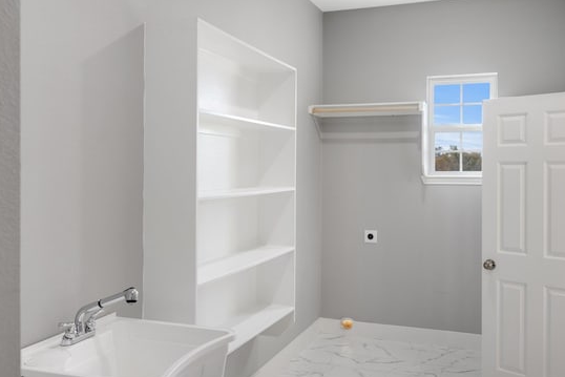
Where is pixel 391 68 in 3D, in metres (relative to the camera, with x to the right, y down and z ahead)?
(0.93, -1.02, 4.50)

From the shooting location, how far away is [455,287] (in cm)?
435

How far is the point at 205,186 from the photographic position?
287cm

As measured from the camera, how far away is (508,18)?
416 cm

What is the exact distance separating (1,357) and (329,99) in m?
4.36

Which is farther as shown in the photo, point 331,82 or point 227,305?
point 331,82

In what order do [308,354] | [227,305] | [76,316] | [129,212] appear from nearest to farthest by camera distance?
[76,316], [129,212], [227,305], [308,354]

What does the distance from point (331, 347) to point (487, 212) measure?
174 centimetres

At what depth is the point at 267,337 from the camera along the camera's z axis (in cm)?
358

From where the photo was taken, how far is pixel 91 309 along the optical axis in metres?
1.84

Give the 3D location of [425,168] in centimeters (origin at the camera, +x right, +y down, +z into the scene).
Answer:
(118, -16, 435)

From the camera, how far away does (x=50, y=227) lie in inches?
71.2

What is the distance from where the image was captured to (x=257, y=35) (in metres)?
3.45

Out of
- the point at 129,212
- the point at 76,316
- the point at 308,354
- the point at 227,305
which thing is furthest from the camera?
the point at 308,354

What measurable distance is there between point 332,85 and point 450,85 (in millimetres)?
1007

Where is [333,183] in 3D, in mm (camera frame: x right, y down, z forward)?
(454, -47, 4701)

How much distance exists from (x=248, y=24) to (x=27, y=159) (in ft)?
6.39

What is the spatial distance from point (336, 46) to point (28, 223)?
11.6ft

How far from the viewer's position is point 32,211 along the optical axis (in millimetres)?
1729

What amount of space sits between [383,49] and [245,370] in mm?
2854

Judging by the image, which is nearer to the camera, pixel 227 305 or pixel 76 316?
pixel 76 316

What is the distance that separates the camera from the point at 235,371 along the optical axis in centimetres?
316

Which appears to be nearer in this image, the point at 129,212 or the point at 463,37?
the point at 129,212
